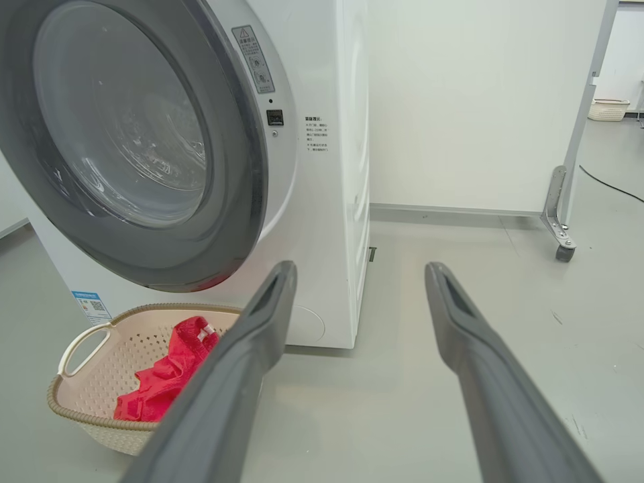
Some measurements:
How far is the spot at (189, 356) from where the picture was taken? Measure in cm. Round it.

53 centimetres

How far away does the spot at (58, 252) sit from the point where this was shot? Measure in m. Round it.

0.63 metres

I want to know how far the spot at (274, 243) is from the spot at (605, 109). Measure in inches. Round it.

124 inches

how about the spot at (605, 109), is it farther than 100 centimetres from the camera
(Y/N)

Y

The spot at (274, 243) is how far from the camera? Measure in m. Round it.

0.52 metres

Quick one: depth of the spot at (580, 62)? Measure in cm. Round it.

74 centimetres

